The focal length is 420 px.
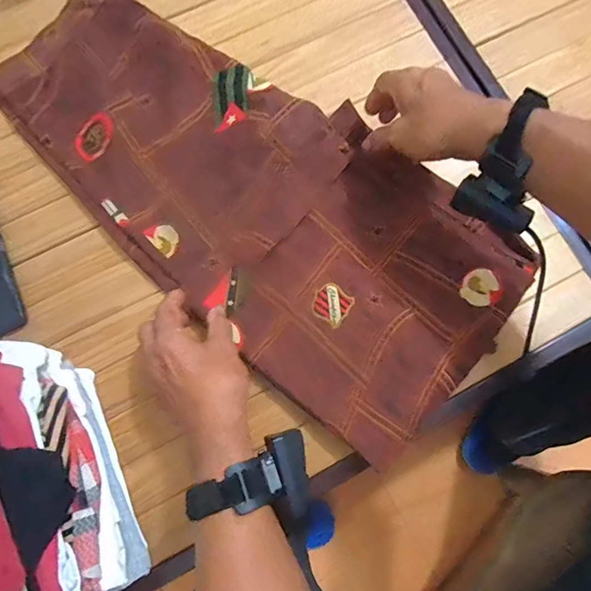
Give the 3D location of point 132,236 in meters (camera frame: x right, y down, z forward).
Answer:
(-0.171, -0.060, 0.474)

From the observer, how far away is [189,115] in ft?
1.653

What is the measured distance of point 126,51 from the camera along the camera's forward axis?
1.695ft

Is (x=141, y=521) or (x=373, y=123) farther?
(x=373, y=123)

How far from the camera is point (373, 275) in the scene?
429 mm

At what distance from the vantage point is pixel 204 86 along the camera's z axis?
1.661 ft

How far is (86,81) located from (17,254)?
0.208 meters

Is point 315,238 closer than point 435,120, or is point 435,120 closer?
point 435,120

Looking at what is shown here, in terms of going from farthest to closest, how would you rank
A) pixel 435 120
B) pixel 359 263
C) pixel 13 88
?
pixel 13 88 > pixel 359 263 > pixel 435 120

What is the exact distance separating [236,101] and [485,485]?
72.9 cm

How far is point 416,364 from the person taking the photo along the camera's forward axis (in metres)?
0.407

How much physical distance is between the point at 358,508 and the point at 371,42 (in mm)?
738

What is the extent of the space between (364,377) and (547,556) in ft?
1.129

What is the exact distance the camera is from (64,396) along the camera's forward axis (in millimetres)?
381

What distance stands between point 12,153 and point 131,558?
0.455 meters

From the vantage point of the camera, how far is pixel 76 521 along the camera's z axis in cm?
34.2

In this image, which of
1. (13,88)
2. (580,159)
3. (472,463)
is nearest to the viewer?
(580,159)

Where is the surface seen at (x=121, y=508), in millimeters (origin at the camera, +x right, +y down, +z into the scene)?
(-161, 202, 390)

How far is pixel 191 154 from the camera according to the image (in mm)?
495

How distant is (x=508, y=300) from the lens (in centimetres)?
43.0

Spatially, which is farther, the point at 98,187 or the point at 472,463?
the point at 472,463

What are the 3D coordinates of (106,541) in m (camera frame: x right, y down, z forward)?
(-0.162, 0.213, 0.356)

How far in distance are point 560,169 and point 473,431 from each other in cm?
53.9
